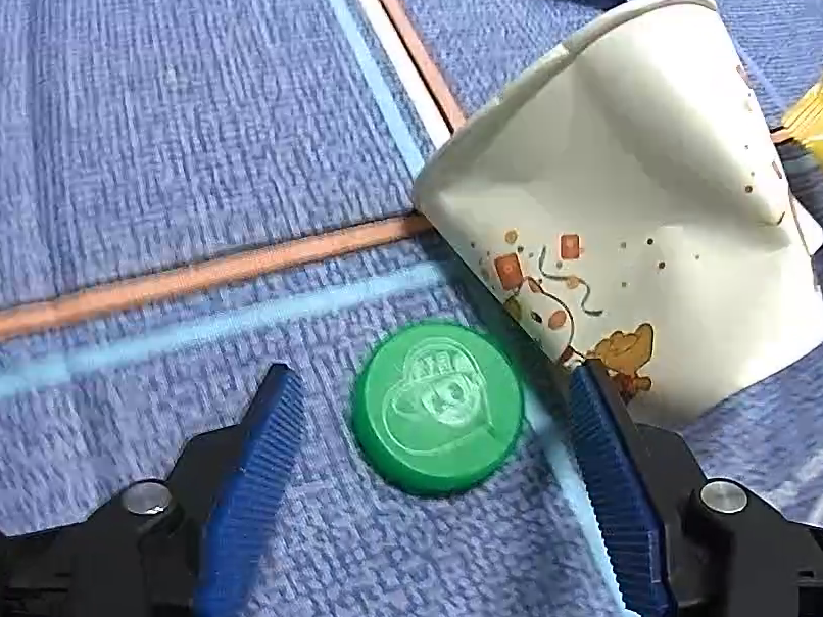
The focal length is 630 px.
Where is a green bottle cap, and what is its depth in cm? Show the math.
Position in the image: (437, 421)
Edges: (384, 337), (491, 477)
Span in pixels = sqrt((491 - 384)^2 + (477 - 337)^2) = 176 px
True span: about 3.7 cm
Depth = focal length * true span / span in pixels = 630 * 3.7 / 176 = 13.2 cm
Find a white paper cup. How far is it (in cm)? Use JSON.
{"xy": [639, 237], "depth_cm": 12.3}
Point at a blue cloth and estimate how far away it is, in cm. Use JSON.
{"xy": [47, 114], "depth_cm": 14.7}
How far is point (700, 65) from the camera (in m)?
0.12
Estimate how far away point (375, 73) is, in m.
0.18
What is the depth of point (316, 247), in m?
0.15
